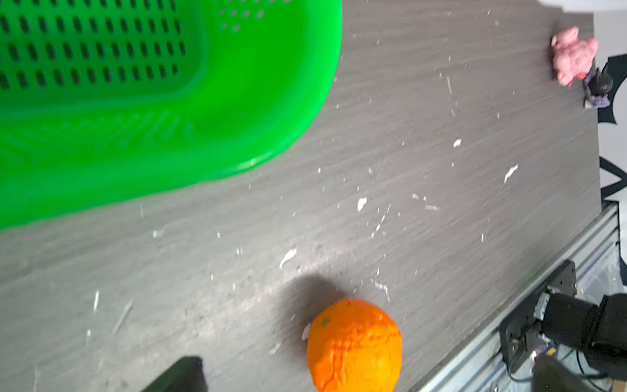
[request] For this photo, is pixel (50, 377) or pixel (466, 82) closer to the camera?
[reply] Pixel (50, 377).
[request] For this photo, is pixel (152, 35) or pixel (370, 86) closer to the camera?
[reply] Pixel (152, 35).
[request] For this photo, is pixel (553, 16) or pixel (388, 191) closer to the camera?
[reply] Pixel (388, 191).
